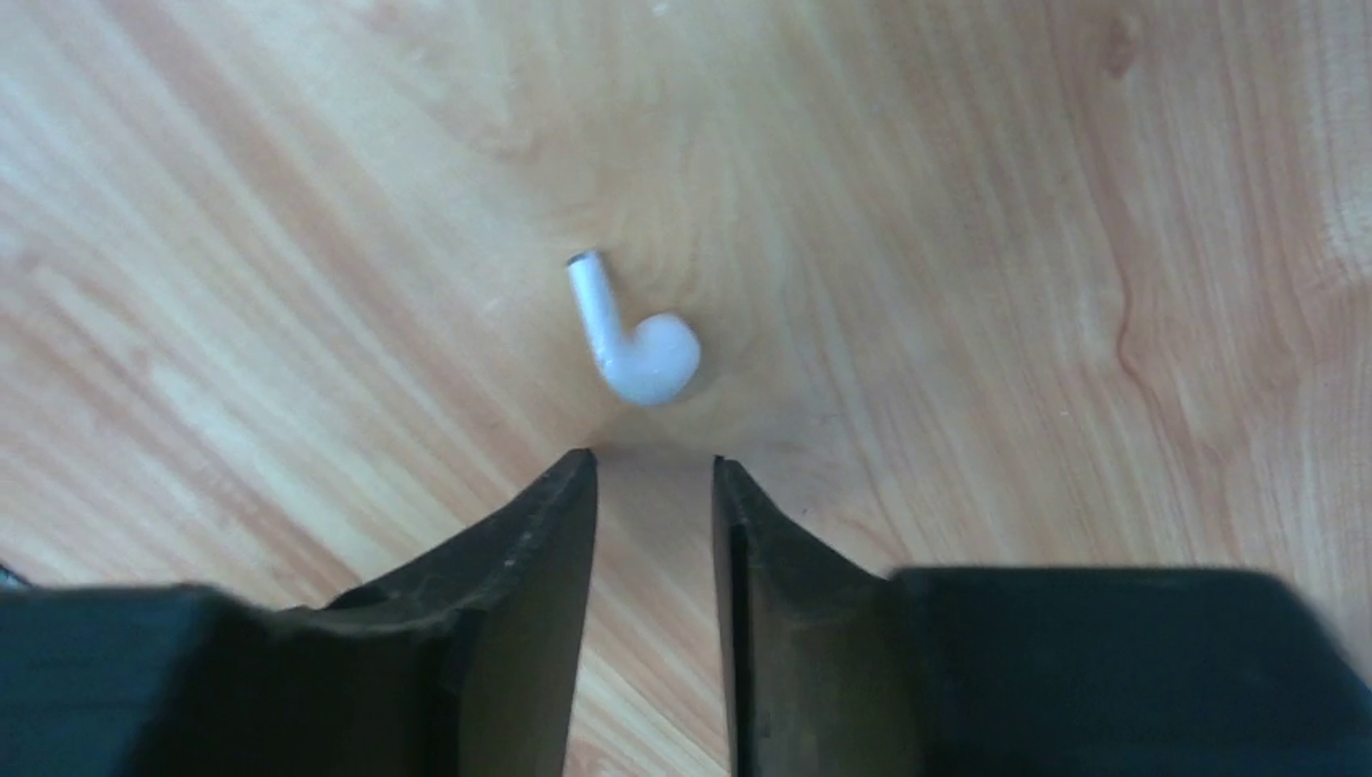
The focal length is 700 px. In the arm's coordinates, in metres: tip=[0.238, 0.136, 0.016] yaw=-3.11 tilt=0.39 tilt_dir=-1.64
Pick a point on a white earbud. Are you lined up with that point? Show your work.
White earbud: pixel (644, 360)
Spot straight below the gripper: (651, 454)
Error right in the image ≈ 0.000 m
Error up in the image ≈ 0.026 m
Image right, in the arm's axes = (cos(yaw), sin(yaw)) = (cos(-3.11), sin(-3.11)) = (-1.000, -0.032)
Image up, in the arm's axes = (-sin(yaw), cos(yaw)) = (0.032, -1.000)
Move = error right * image right + error up * image up = 0.000 * (-1.000, -0.032) + 0.026 * (0.032, -1.000) = (0.001, -0.026) m
New position = tip + move = (0.238, 0.136) + (0.001, -0.026) = (0.239, 0.110) m
Length of the move = sqrt(0.001^2 + (-0.026)^2) = 0.026 m
Lined up (within 0.02 m)? 0.026 >= 0.02, so no
